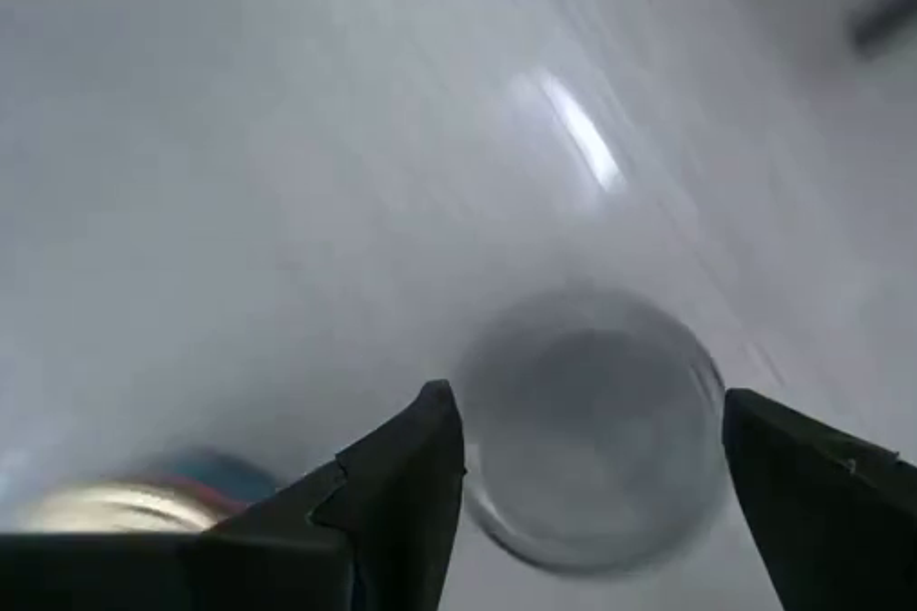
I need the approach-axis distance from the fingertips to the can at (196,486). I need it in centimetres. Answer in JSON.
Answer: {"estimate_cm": 4.6}
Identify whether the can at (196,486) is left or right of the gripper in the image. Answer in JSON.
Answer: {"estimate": "left"}
